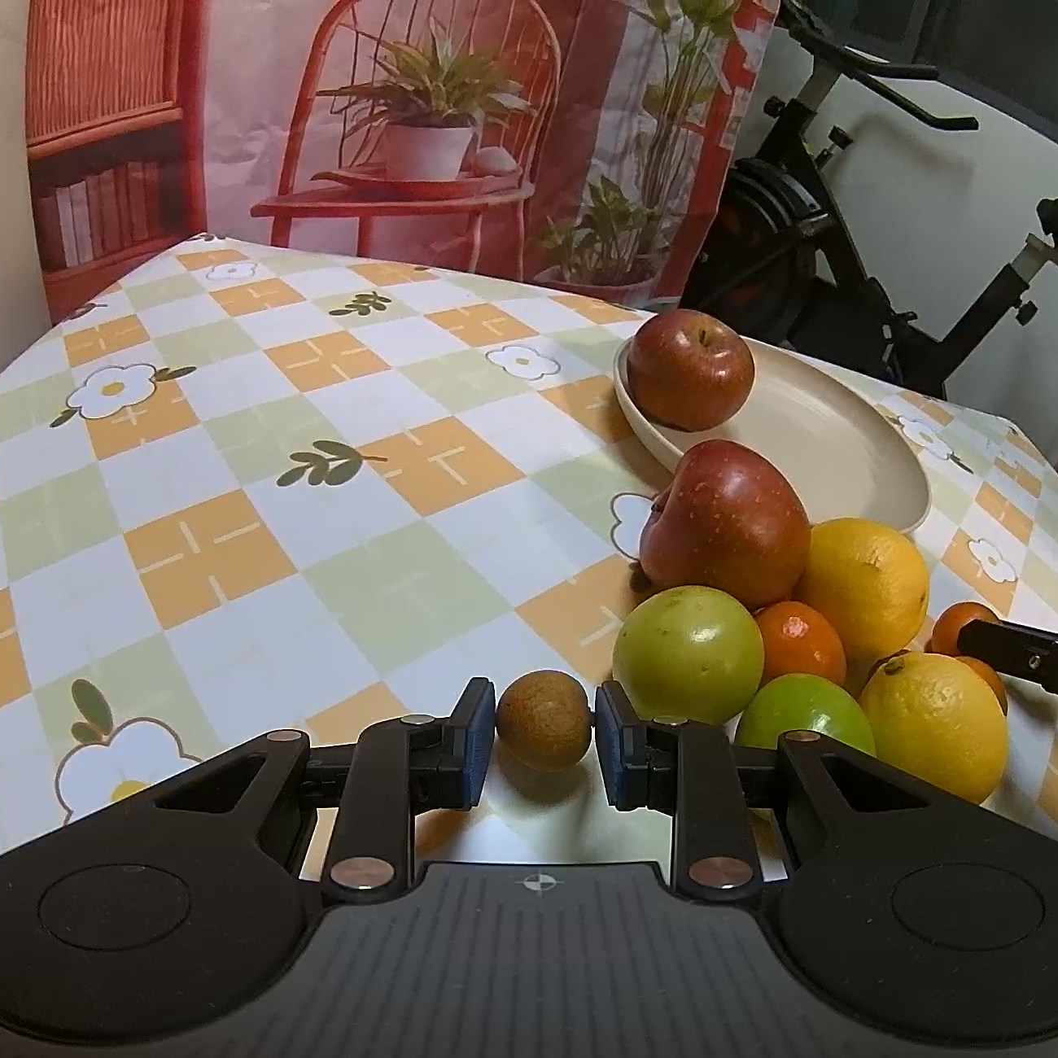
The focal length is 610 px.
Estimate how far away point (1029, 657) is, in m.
0.179
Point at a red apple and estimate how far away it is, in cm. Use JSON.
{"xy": [727, 526], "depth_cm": 18.8}
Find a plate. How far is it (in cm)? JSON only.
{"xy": [836, 449], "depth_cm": 34.7}
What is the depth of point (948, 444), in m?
0.418
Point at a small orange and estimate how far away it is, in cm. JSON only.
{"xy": [799, 640], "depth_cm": 18.9}
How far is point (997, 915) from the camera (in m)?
0.042
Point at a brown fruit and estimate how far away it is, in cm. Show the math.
Pixel: (542, 721)
Opposite edges: (543, 671), (543, 771)
Span in the image = 771 - 671 = 100 px
Real span: about 2.6 cm
Depth = focal length * real span / span in the image = 610 * 2.6 / 100 = 15.9 cm
